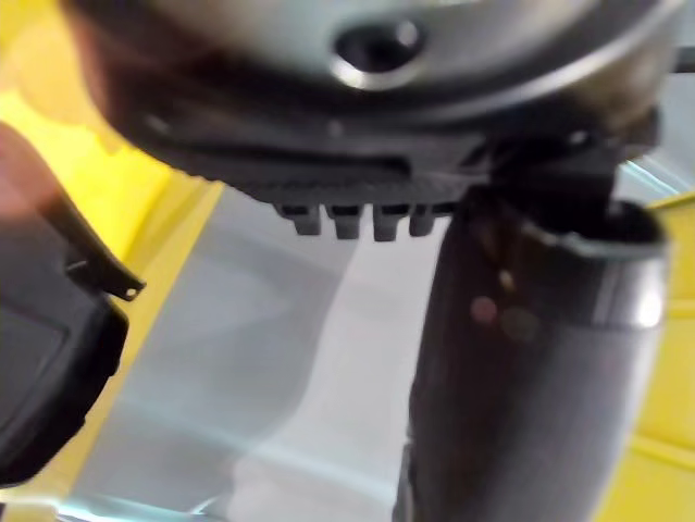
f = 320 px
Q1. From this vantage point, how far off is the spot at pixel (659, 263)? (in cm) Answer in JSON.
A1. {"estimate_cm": 4.0}

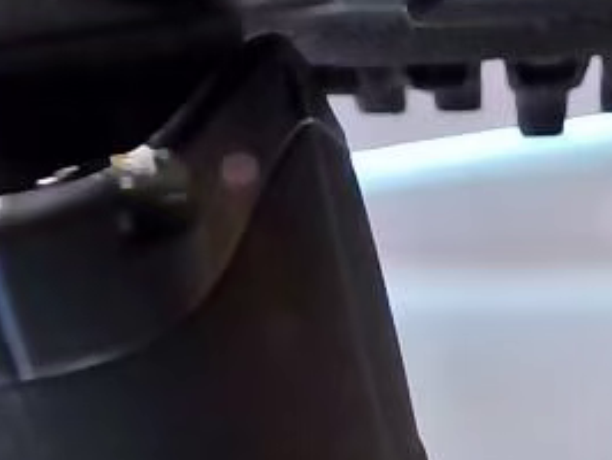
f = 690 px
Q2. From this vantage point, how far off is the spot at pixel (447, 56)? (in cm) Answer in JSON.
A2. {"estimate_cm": 9.2}

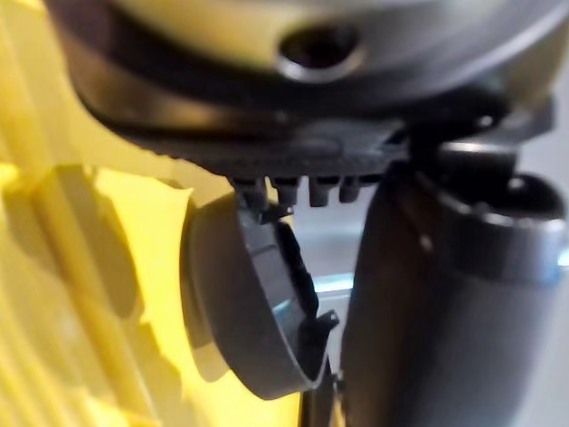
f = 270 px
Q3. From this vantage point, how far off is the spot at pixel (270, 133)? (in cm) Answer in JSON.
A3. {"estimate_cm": 5.2}

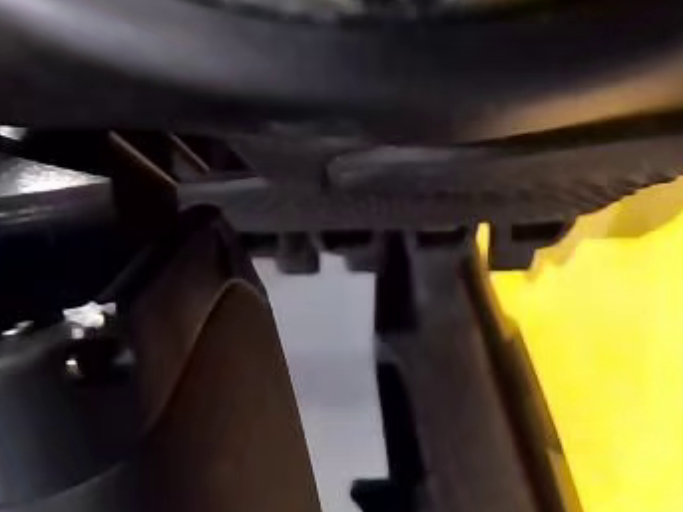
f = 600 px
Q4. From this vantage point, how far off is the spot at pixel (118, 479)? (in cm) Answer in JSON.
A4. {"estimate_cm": 4.9}

